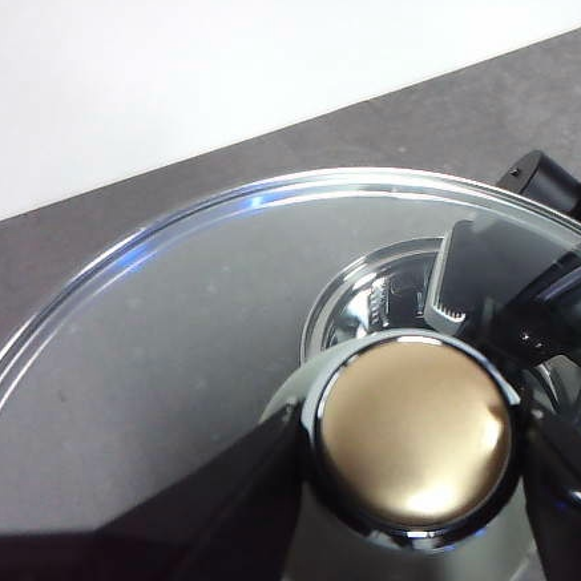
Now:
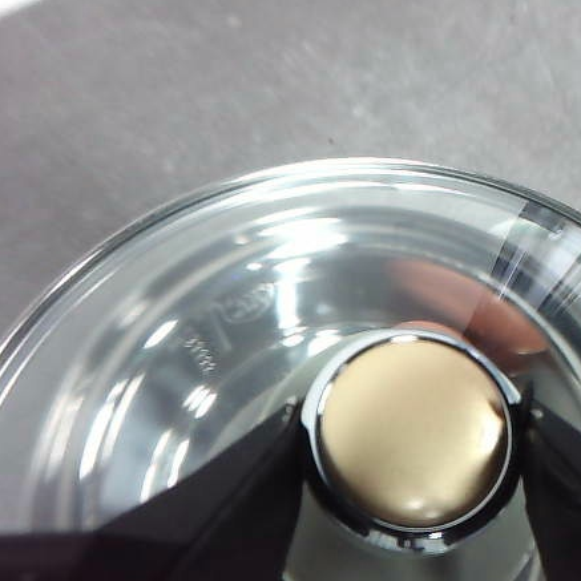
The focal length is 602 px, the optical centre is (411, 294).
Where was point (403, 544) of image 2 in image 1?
moved
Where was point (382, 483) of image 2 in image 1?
moved
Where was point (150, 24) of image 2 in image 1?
[352, 147]
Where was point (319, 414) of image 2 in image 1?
moved
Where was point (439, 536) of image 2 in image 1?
moved
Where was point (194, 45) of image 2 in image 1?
[377, 161]
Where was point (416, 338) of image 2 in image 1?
moved
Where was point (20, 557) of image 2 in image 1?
on the gripper
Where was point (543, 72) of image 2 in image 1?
out of view
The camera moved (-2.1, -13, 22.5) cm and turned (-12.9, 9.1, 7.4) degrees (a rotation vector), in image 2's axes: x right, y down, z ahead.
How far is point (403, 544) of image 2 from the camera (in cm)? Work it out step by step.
In image 1: it moved, so can't triangulate
Depth ≈ 10.3 cm
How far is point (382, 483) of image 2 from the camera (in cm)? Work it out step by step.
In image 1: it moved, so can't triangulate
Depth ≈ 10.4 cm
